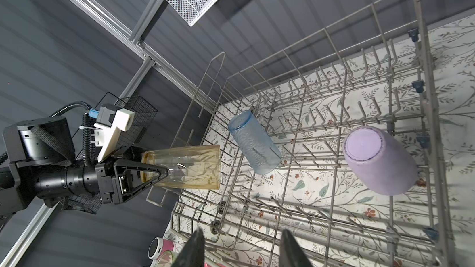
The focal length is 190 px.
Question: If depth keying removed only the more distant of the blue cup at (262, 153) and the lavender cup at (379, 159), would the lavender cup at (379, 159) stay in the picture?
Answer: yes

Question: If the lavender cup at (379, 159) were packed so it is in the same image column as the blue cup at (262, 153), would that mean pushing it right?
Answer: no

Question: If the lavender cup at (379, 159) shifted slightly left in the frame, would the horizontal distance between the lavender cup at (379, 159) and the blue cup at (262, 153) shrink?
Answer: yes

